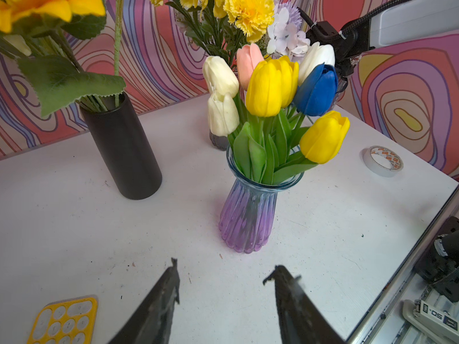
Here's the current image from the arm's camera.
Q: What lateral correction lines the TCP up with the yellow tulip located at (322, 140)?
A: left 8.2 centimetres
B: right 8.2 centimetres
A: B: right 8.2 centimetres
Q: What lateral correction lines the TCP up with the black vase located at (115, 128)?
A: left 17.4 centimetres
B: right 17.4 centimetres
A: A: left 17.4 centimetres
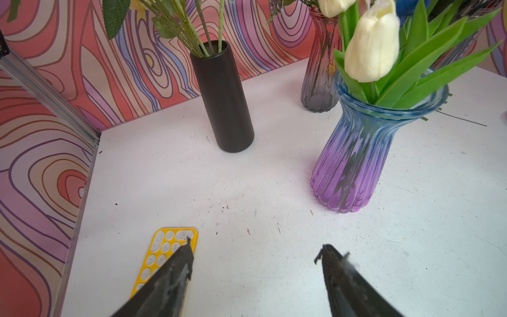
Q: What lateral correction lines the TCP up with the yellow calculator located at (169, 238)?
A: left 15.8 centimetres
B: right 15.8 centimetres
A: A: left 15.8 centimetres
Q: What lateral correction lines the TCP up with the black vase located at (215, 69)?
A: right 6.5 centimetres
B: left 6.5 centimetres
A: B: left 6.5 centimetres
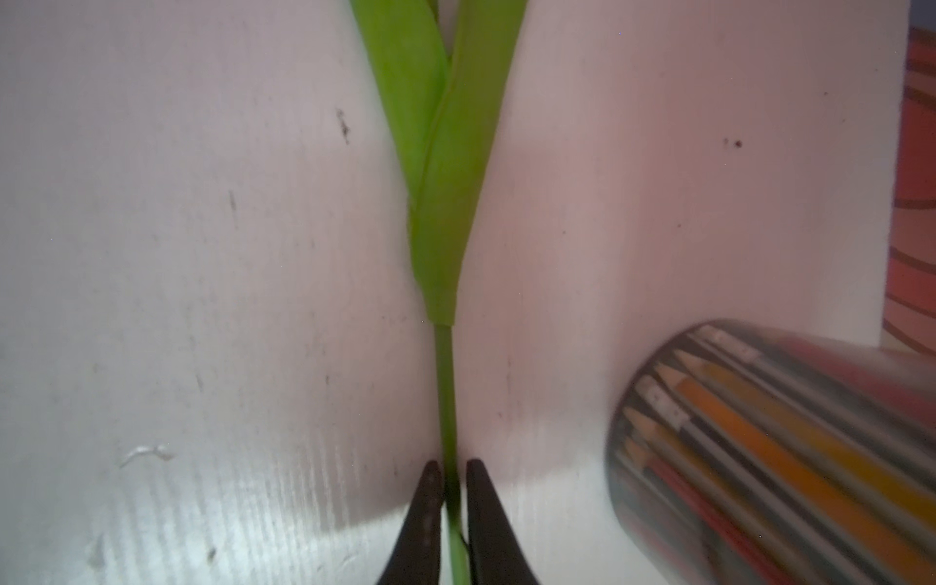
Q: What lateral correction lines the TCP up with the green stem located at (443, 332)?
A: Left 0.3 centimetres.
